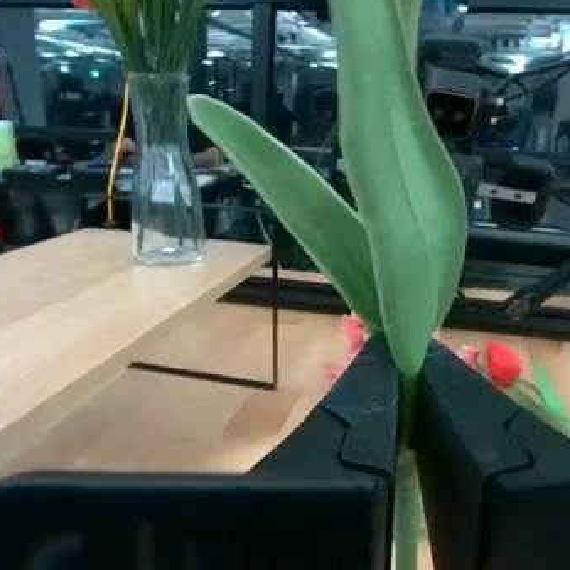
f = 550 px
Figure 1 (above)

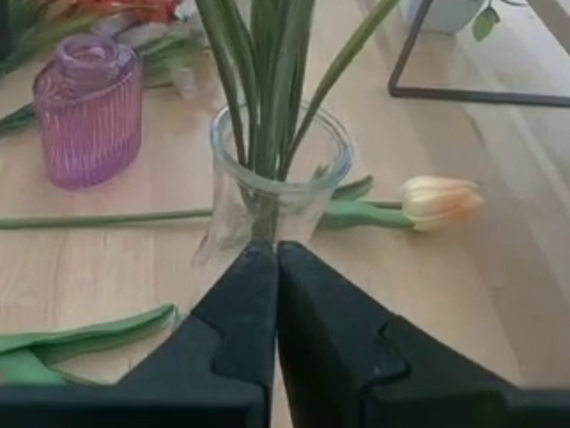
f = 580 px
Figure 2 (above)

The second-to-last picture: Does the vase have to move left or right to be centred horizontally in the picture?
Right
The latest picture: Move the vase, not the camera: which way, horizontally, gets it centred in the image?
Left
